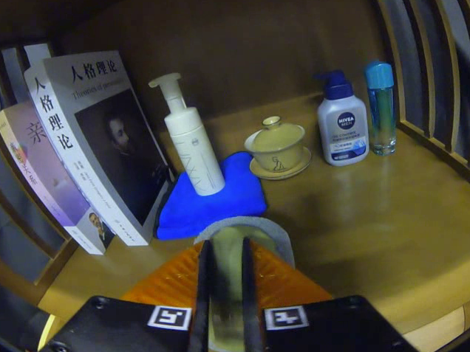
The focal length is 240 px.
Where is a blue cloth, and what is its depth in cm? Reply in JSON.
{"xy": [191, 212], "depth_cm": 26.3}
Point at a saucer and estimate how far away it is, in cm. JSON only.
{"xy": [270, 176], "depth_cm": 30.3}
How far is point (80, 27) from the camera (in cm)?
30.9
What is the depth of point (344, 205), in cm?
23.2
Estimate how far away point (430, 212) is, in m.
0.167
